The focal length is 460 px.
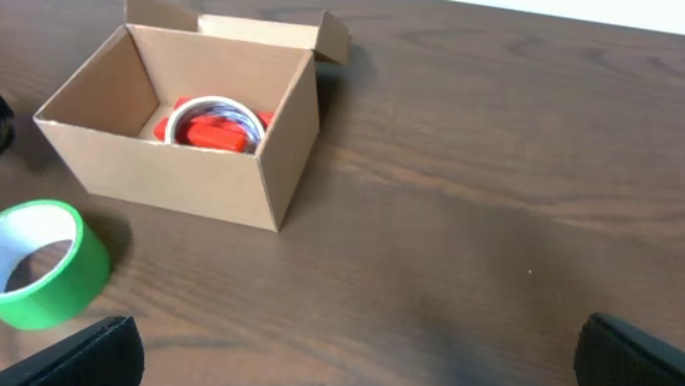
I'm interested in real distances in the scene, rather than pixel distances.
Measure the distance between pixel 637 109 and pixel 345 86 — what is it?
32.6cm

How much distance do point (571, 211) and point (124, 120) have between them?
0.439m

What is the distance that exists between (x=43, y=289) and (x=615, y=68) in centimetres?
61.7

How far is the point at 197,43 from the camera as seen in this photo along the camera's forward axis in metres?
0.423

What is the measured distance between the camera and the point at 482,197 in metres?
0.424

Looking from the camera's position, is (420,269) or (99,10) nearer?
(420,269)

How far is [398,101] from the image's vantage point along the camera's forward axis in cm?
51.0

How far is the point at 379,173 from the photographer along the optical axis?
0.446 meters

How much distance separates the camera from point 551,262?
380 millimetres

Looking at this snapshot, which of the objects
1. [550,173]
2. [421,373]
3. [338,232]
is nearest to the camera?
[421,373]

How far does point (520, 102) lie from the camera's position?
50.2cm

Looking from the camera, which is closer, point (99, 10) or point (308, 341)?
point (308, 341)

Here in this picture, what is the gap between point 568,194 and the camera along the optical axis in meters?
0.423

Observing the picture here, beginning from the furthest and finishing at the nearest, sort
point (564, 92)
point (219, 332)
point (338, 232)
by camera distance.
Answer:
point (564, 92) → point (338, 232) → point (219, 332)

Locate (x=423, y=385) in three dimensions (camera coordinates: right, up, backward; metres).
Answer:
(0.057, -0.136, -0.325)

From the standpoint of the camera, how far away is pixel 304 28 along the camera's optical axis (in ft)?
1.699

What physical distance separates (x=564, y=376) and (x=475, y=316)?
7.3 centimetres

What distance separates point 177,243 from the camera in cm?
40.4

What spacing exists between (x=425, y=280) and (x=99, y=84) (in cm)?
34.0

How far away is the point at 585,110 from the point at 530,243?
197 mm

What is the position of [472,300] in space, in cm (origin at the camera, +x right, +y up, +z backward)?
(10.3, -8.5, -36.2)

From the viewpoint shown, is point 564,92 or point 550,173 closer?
point 550,173

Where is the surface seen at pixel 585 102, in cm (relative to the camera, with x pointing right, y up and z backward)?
(27.2, 10.1, -49.9)
